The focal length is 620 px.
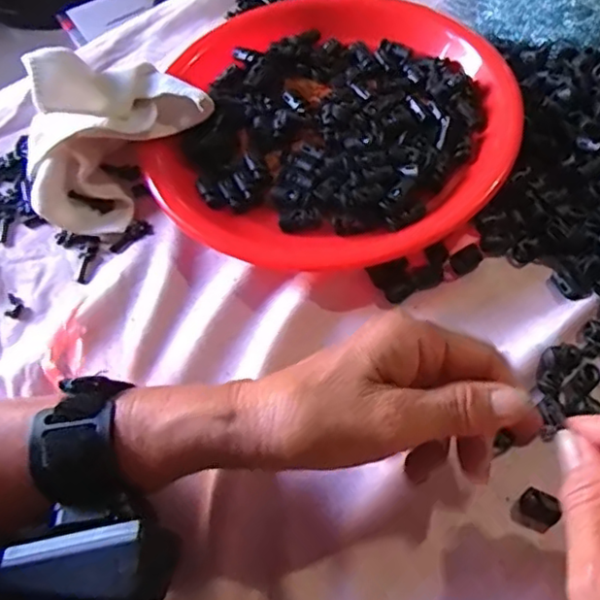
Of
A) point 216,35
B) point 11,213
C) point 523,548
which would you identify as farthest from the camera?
point 216,35

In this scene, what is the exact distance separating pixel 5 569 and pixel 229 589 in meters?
0.10

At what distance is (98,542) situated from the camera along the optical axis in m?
0.28

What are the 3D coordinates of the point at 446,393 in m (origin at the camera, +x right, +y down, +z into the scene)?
(0.065, 0.041, 0.273)

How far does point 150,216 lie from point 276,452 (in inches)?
8.76

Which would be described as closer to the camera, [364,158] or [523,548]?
[523,548]

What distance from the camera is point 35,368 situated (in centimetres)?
38.2

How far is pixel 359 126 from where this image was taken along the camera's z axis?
16.55 inches

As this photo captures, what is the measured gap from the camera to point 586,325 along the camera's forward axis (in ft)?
1.18

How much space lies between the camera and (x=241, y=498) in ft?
1.10

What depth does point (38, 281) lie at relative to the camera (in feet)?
1.35

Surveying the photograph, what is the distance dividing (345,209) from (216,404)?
0.559 feet

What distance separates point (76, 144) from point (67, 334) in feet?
0.42

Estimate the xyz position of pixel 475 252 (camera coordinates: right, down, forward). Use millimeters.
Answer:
(112, -30, 383)

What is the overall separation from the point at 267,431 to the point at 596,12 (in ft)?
1.30

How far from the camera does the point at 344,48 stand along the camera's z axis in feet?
1.56

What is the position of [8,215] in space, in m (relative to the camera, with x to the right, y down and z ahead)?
(-0.193, -0.058, 0.437)

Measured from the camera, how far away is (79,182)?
0.43 meters

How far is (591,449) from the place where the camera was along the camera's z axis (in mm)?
253

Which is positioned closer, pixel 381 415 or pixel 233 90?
pixel 381 415

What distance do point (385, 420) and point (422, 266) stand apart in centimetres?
15.5

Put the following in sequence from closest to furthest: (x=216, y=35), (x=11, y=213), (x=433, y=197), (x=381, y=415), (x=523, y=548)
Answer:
(x=381, y=415), (x=523, y=548), (x=433, y=197), (x=11, y=213), (x=216, y=35)
